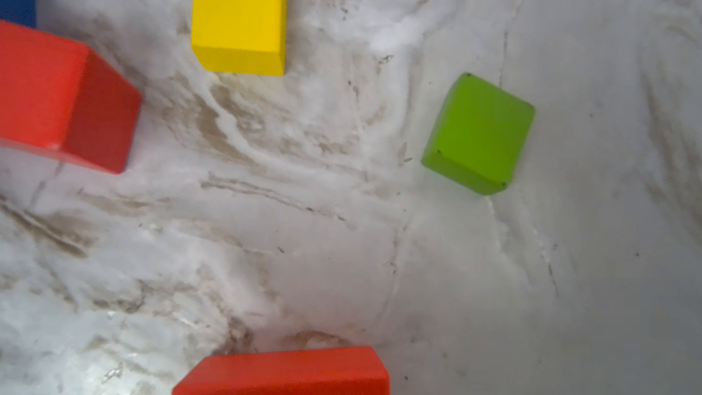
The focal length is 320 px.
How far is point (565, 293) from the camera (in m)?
0.13
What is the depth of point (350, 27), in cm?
12.5
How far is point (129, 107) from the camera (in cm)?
11.2
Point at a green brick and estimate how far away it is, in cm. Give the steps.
Pixel: (481, 129)
Edge pixels: (437, 118), (520, 152)
Size in the image = sqrt((520 - 437)**2 + (152 - 118)**2) = 90 px
True size ~ 3.1 cm
Distance = focal length * true size / size in the image = 320 * 3.1 / 90 = 11.0 cm
